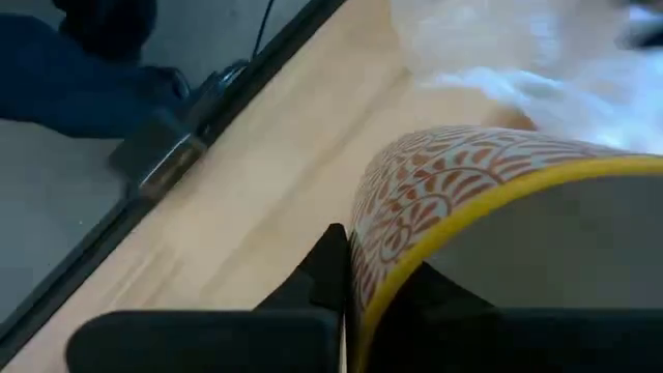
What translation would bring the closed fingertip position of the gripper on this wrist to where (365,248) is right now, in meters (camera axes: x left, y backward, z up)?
(0.002, 0.026, 0.004)

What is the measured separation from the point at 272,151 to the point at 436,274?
0.17 meters

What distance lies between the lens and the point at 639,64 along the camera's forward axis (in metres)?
0.27

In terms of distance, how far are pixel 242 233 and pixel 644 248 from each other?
19.3cm

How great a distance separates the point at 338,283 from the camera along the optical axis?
6.7 cm

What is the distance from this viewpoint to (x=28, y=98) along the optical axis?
7.90 inches

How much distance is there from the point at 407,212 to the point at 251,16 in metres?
0.20

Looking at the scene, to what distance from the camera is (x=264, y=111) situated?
0.731ft

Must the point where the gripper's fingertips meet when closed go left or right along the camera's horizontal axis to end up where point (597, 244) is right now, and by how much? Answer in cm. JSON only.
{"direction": "right", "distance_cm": 7.1}

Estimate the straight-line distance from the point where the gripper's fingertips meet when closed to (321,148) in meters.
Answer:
0.13

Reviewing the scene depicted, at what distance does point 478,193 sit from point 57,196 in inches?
9.43

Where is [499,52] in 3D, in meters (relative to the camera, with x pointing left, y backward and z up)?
(-0.127, -0.252, 0.102)

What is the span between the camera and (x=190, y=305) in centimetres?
21.4

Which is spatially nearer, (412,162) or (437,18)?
(412,162)

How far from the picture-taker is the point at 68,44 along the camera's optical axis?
20.4cm

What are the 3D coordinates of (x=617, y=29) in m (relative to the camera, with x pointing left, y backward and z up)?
(-0.227, -0.264, 0.126)

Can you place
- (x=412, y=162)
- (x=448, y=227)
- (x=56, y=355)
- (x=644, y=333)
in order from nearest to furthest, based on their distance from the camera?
(x=644, y=333) < (x=448, y=227) < (x=412, y=162) < (x=56, y=355)

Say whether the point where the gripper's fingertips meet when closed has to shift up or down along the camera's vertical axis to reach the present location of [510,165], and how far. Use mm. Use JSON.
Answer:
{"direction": "up", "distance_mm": 23}

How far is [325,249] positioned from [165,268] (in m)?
0.17

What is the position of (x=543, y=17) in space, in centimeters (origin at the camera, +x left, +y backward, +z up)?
(-16.4, -25.7, 13.2)

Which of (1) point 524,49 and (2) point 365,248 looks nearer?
(2) point 365,248

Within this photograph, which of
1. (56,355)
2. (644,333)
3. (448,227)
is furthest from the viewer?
(56,355)

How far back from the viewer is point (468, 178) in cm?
7.0

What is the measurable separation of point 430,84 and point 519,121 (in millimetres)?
74

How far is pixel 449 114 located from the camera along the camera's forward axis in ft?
0.79

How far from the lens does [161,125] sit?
20.1 centimetres
